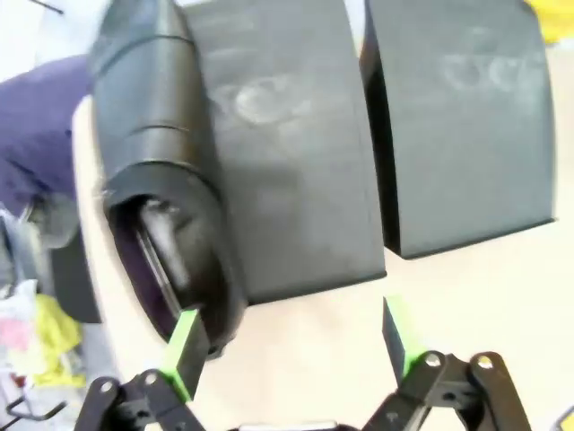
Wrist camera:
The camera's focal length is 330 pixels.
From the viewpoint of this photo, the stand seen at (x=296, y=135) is 239 millimeters away.
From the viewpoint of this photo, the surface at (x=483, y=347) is 343 millimeters away.
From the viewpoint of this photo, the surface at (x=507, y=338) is 345 millimeters away.
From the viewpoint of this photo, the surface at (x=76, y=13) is 1139 millimeters away.
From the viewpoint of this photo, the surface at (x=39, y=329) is 1038 millimeters away.
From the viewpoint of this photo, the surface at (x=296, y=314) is 333 millimeters away.
